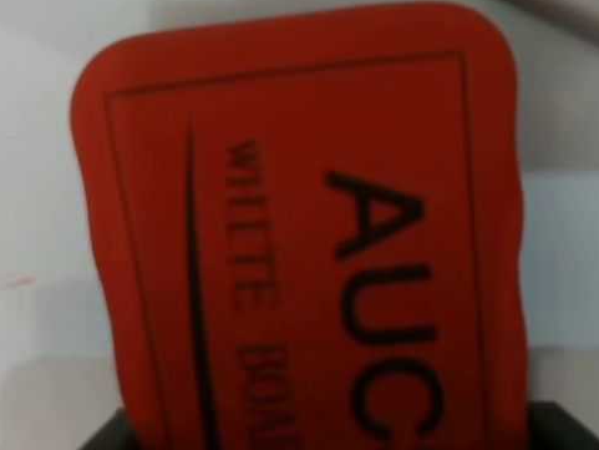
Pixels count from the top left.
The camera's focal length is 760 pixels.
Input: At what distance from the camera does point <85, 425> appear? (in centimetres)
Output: 13 cm
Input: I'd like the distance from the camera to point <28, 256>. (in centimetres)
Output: 12 cm
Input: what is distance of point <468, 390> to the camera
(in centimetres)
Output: 10 cm
